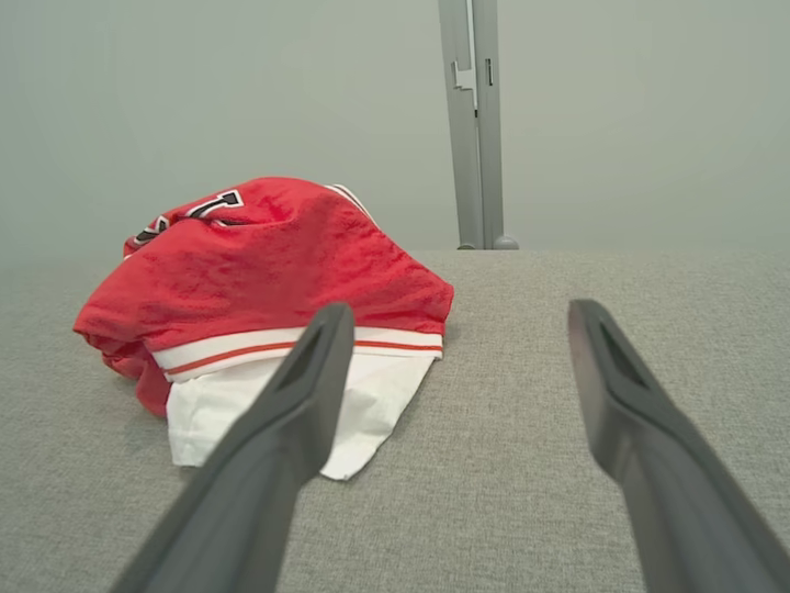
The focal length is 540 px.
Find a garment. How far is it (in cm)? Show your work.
Position in the image: (266, 265)
Endpoints: (169, 435), (371, 219)
Size in the image = √((371 − 169)² + (435 − 219)²) = 296 px
Actual size ≈ 16.3 cm
Depth = focal length × actual size ÷ size in the image = 540 × 16.3 ÷ 296 = 29.7 cm
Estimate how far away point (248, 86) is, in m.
0.796
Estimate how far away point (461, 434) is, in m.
0.284
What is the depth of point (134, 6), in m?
0.771
